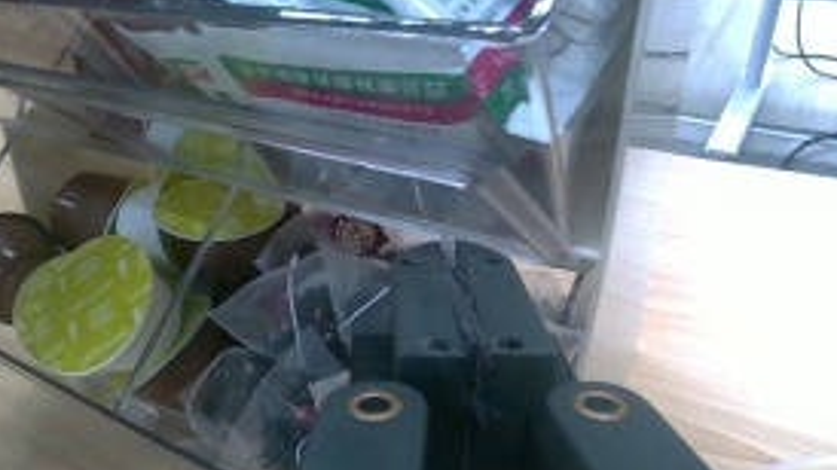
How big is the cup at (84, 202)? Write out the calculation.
Real span ≈ 3.5 cm
Edges: (64, 244), (98, 176)
Span in the image = √((98 − 64)² + (244 − 176)²) = 76 px
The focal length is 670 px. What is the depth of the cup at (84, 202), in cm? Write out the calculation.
Depth = focal length × real span ÷ span in the image = 670 × 3.5 ÷ 76 = 30.9 cm
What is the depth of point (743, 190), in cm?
39.3
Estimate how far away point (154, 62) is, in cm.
16.6
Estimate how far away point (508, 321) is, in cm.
8.7
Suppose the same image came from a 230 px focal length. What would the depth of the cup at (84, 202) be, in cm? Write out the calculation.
Depth = focal length × real span ÷ span in the image = 230 × 3.5 ÷ 76 = 10.6 cm
